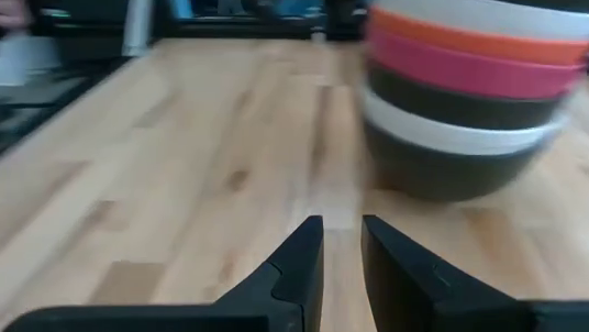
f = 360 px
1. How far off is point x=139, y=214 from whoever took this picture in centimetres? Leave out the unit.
29.8
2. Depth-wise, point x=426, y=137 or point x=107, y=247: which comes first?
point x=426, y=137
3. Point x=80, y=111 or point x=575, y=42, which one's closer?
point x=575, y=42
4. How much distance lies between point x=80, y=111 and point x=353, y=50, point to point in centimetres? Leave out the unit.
43.6
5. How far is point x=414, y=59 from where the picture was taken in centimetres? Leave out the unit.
21.2
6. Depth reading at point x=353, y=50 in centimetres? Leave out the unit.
63.4
